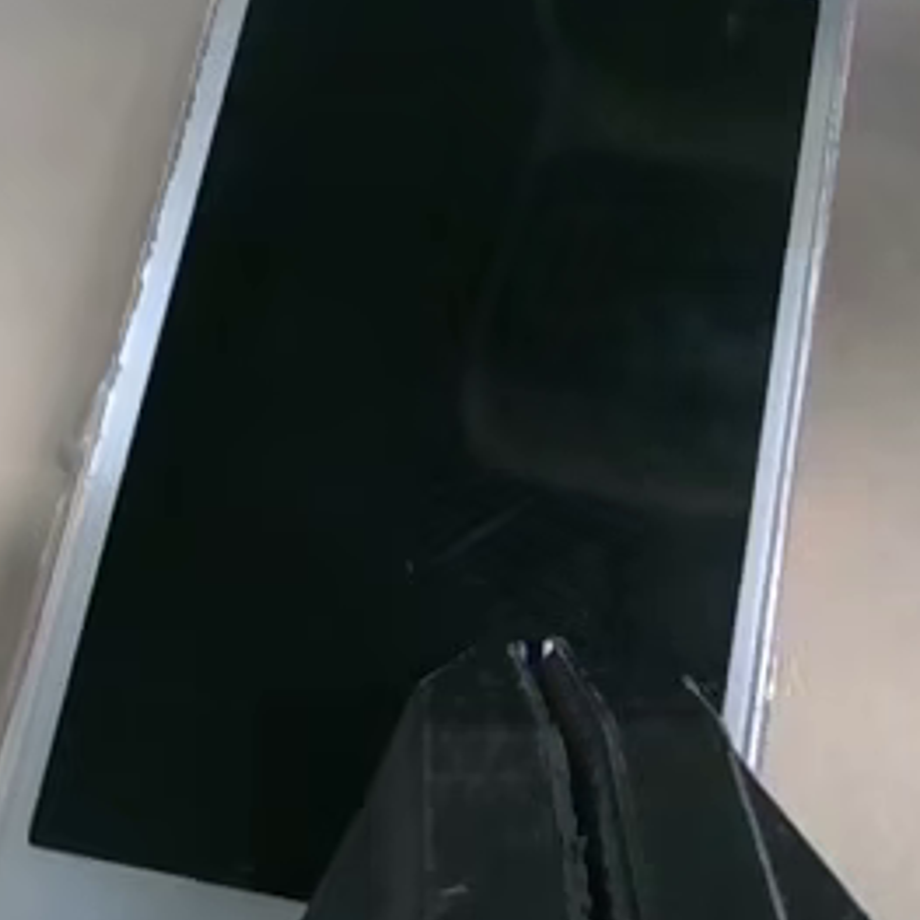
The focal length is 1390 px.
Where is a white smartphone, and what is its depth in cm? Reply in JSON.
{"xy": [456, 386], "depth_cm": 10.8}
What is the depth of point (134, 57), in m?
0.138
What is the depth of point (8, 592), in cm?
12.0
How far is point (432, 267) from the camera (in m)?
0.111
